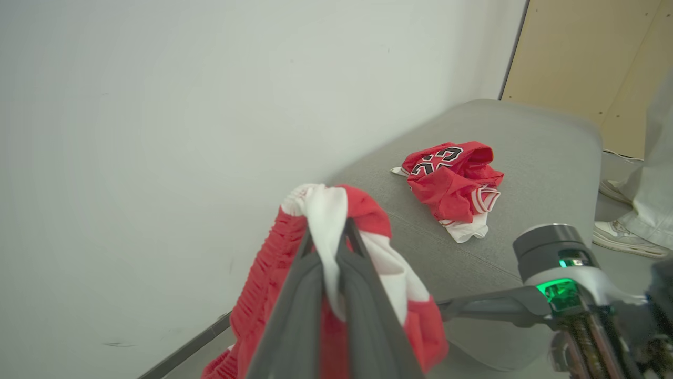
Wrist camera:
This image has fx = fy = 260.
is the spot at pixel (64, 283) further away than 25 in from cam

Nope.

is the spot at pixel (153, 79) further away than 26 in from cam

Nope.

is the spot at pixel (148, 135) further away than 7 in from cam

Yep.

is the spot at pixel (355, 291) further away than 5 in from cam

Nope.

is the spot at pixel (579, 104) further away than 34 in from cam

Yep.

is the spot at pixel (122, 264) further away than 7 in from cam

Yep.

